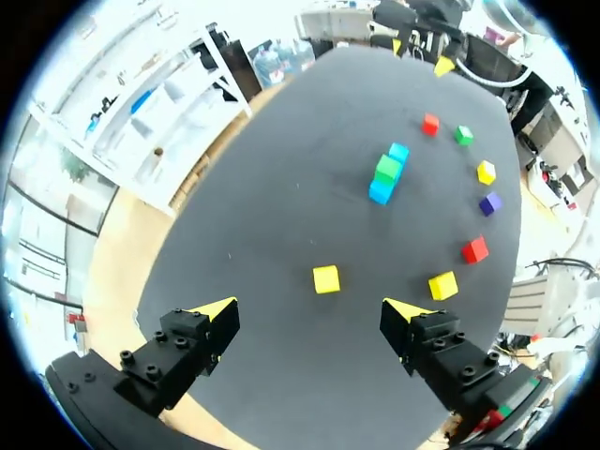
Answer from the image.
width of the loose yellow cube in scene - 3.3 centimeters
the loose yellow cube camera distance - 25.3 centimeters
